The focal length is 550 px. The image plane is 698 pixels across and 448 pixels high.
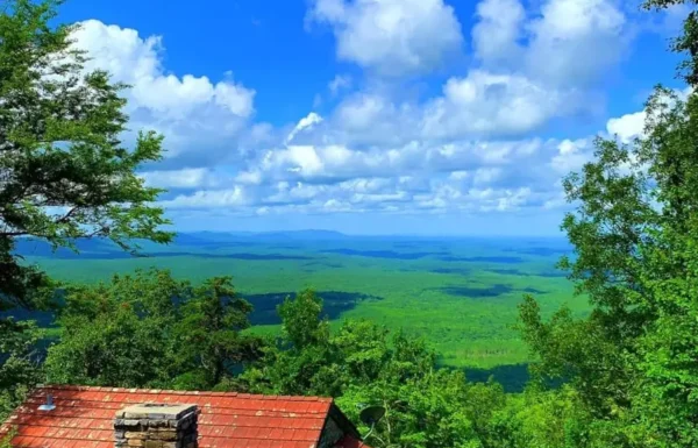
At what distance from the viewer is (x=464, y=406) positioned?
2766 cm

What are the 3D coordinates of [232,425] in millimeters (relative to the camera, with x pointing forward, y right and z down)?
(11945, -2549, 4387)

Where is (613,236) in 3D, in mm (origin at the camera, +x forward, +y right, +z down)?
(22141, 10694, 517)

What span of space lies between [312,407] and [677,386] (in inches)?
362

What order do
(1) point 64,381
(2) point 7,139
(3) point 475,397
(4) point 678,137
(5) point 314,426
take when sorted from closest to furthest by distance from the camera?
(5) point 314,426 → (2) point 7,139 → (4) point 678,137 → (1) point 64,381 → (3) point 475,397

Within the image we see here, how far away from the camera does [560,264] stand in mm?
23547

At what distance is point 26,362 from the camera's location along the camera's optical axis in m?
26.2

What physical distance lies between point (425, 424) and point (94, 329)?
20255mm

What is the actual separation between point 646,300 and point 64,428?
16.5 meters

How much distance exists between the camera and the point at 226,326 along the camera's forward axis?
3622cm

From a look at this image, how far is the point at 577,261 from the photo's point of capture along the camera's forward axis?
22.8 m

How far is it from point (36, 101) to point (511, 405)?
42377mm

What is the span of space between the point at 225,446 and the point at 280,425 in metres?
1.21

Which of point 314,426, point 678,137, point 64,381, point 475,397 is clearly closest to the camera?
point 314,426

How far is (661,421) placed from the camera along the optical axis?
1448 cm

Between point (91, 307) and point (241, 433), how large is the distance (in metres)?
19.4

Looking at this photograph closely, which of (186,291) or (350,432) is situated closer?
(350,432)

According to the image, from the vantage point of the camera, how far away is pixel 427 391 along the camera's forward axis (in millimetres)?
21891

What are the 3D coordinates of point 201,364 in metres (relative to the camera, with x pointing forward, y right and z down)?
(35.25, -9.47, 9.06)

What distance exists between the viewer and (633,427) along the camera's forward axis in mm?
15531

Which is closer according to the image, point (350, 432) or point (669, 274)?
point (350, 432)

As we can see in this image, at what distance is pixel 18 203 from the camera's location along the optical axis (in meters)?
16.4

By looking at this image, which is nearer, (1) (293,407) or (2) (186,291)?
(1) (293,407)
